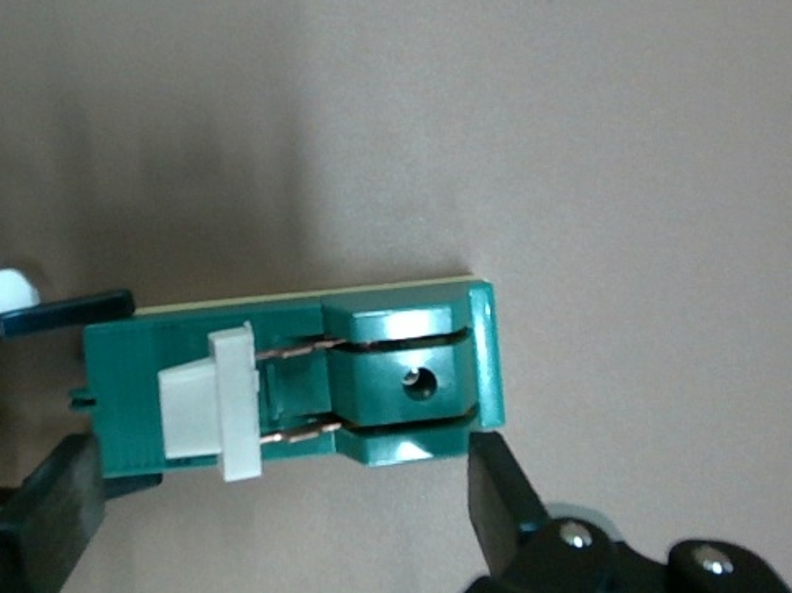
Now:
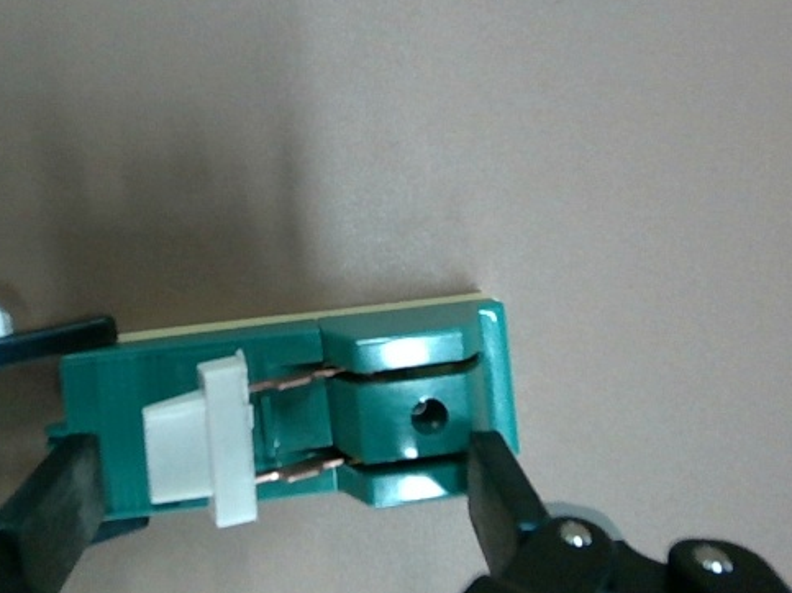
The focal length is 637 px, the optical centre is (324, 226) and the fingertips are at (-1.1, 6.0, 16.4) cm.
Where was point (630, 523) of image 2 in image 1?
[614, 496]
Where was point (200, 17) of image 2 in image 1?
[213, 14]
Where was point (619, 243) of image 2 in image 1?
[605, 230]
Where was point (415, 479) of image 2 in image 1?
[407, 441]
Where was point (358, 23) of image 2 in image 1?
[360, 21]
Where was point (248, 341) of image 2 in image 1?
[255, 314]
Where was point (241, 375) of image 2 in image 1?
[248, 344]
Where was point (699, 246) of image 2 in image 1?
[682, 234]
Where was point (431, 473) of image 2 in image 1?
[422, 436]
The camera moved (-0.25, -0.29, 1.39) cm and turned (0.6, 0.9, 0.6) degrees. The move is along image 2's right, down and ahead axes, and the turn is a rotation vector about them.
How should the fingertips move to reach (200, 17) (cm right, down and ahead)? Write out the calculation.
Match in image 1: (213, 14)
Lens distortion: small
Corrected for the turn = (213, 14) rotated by (-0.6, -0.9, -0.6) degrees = (201, 22)
Parallax in y = 22 − 17 = 5 px, too small to triangulate
Depth ≈ 19.2 cm
Right of the camera = (x − centre x) × depth ÷ focal length = (200 − 324) × 19.2 ÷ 637 = -3.7 cm
Down from the camera = (y − centre y) × depth ÷ focal length = (17 − 226) × 19.2 ÷ 637 = -6.3 cm
Offset = (right, down, depth) − fingertips = (-3.7, -6.3, 19.2) − (-1.1, 6.0, 16.4) = (-2.6, -12.3, 2.8) cm
Between the fingers? no
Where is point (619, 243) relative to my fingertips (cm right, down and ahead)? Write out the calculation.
Match in image 1: (605, 230)
Lens distortion: small
Corrected for the turn = (605, 230) rotated by (-0.6, -0.9, -0.6) degrees = (593, 234)
Parallax in x = 593 − 619 = -26 px
Pixels from centre = 593 − 324 = 269 px
Depth = (focal length × move right − pixels from centre × move ahead) ÷ parallax = (637 × (-0.25) − 269 × 1.39) ÷ (-26) = (-159.25 − 373.91) ÷ (-26) = -533.16 ÷ (-26) = 20.5 cm
Right of the camera = (x − centre x) × depth ÷ focal length = (619 − 324) × 20.5 ÷ 637 = 9.5 cm
Down from the camera = (y − centre y) × depth ÷ focal length = (243 − 226) × 20.5 ÷ 637 = 0.5 cm
Offset = (right, down, depth) − fingertips = (9.5, 0.5, 20.5) − (-1.1, 6.0, 16.4) = (10.6, -5.5, 4.1) cm
Between the fingers? no
